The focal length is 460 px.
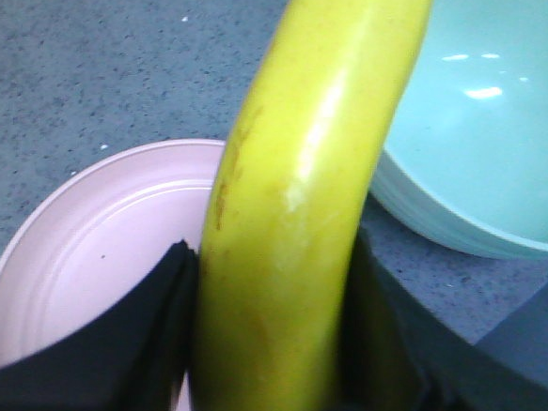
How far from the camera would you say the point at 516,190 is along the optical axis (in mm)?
308

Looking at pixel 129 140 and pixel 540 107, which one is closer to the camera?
pixel 129 140

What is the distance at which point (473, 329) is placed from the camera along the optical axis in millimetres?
285

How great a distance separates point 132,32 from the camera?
33.3 centimetres

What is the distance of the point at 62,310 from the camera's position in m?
0.249

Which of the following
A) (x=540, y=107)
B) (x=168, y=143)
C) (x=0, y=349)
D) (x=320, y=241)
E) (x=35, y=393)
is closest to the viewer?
(x=35, y=393)

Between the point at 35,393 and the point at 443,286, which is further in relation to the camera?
the point at 443,286

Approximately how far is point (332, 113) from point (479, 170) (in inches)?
9.98

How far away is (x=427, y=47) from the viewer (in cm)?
32.7

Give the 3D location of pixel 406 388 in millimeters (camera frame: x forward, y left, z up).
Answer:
(77, -22, -30)

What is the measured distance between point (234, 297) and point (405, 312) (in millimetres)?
37

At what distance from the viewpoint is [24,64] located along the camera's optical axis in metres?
0.309

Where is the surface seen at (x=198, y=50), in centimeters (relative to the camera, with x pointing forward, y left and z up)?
(33.6, 5.5, 11.5)

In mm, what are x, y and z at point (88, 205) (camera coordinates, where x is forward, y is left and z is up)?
(264, 105, 0)

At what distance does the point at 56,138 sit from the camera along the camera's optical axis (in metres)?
0.292

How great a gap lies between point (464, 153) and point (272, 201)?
0.872ft

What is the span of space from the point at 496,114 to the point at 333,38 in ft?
0.905

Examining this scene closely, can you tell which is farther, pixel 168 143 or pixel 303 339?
pixel 168 143

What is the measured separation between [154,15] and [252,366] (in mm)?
309

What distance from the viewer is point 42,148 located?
288 millimetres

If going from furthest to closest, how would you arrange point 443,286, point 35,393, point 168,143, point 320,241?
point 443,286
point 168,143
point 320,241
point 35,393

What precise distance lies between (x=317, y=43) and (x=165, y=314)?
0.069m

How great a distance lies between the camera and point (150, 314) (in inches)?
3.40
